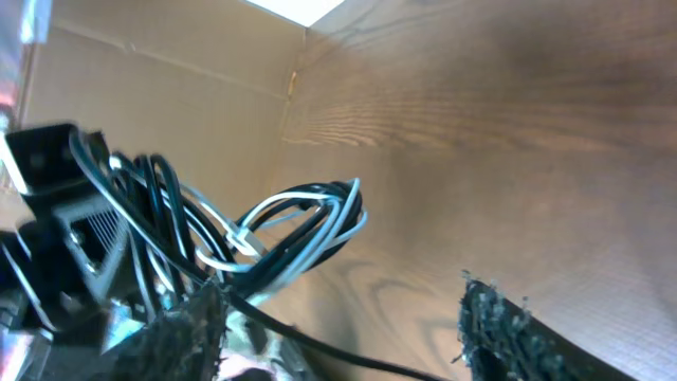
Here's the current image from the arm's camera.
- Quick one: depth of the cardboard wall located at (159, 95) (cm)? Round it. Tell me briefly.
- The cardboard wall located at (159, 95) is at a depth of 87 centimeters.
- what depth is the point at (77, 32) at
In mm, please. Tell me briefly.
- In this image, the depth of the point at (77, 32) is roughly 786 millimeters.
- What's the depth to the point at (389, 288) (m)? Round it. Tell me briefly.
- The point at (389, 288) has a depth from the camera of 0.47 meters.
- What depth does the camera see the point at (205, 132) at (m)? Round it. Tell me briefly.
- Measured from the camera, the point at (205, 132) is 0.93 meters away.
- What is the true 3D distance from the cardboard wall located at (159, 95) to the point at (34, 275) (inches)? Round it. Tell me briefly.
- From the cardboard wall located at (159, 95) to the point at (34, 275) it is 30 inches.
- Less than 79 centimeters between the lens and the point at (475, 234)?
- Yes
